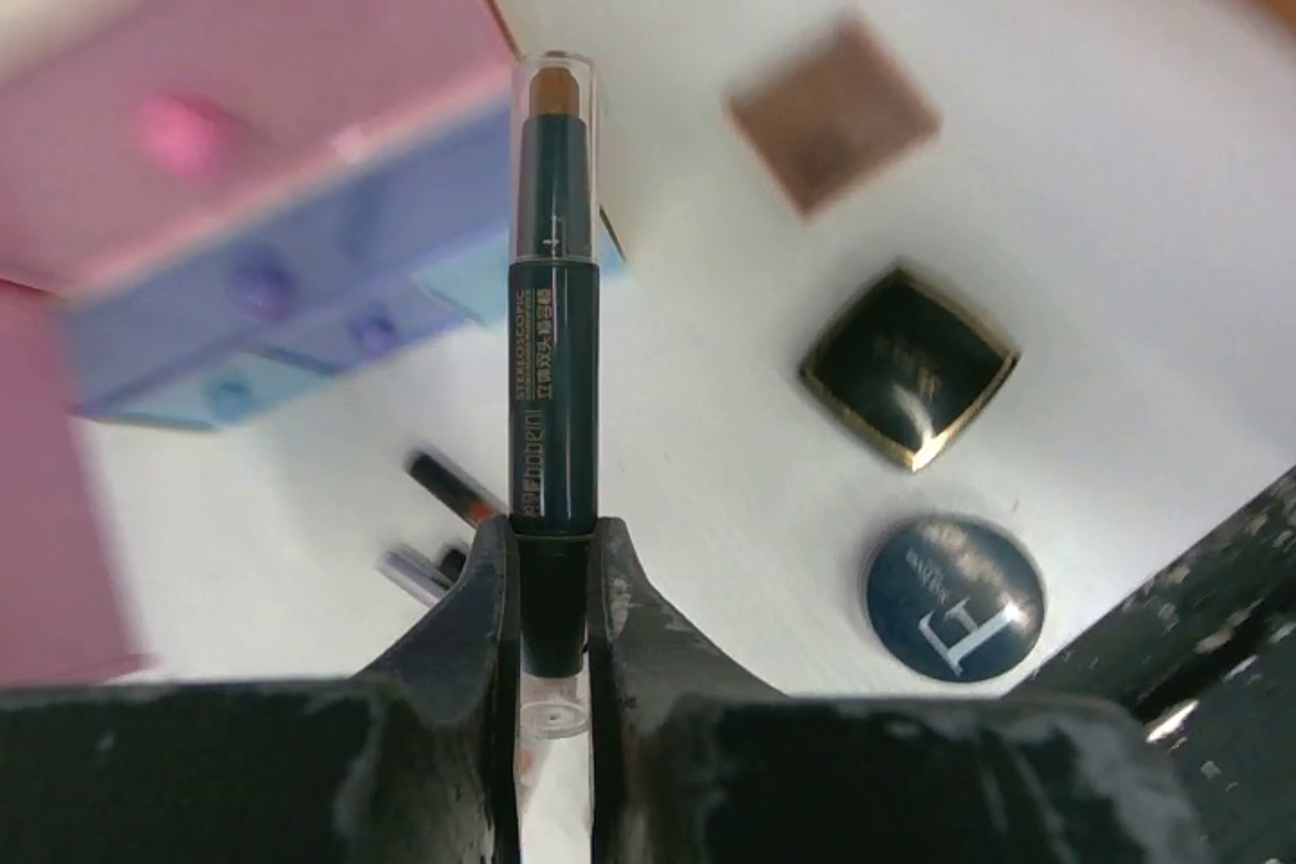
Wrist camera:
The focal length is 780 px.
Determine the physical width of the black square compact at (906, 368). (in centimetres) Answer in a sentence.
The width across the black square compact at (906, 368) works out to 6.4 centimetres.

